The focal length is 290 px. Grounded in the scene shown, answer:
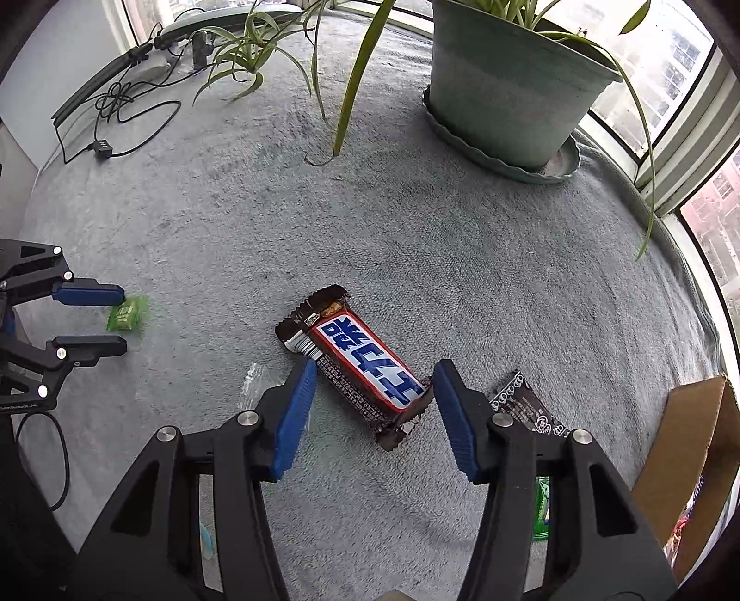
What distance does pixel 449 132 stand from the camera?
0.593 feet

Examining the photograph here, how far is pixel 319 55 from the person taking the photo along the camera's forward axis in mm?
266

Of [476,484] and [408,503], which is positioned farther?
[408,503]

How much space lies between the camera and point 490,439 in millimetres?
70

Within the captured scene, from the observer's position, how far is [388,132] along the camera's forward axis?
7.88 inches

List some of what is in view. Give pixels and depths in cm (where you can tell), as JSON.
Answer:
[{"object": "potted plant", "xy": [508, 78], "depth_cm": 11.8}, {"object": "red-and-blue chocolate bar", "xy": [365, 364], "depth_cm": 11.9}, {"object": "cardboard box", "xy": [684, 457]}, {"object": "black packet", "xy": [527, 407], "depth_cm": 12.1}, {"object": "green candy", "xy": [132, 309], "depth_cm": 13.9}]

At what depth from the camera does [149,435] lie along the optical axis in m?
0.11

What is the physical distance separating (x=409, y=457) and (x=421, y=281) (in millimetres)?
93

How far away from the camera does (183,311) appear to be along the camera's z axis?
14.4cm

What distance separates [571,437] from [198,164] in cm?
28.5

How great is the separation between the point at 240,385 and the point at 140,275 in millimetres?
114

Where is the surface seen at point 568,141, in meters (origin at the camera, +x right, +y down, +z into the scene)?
(0.190, -0.146, 0.198)

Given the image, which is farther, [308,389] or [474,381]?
[474,381]

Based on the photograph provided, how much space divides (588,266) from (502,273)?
79 mm

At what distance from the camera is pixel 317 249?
160 mm

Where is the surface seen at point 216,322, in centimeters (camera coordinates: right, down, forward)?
(-8.7, 1.7, 14.2)

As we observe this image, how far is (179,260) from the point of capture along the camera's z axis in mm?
156

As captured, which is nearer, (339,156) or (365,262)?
(365,262)
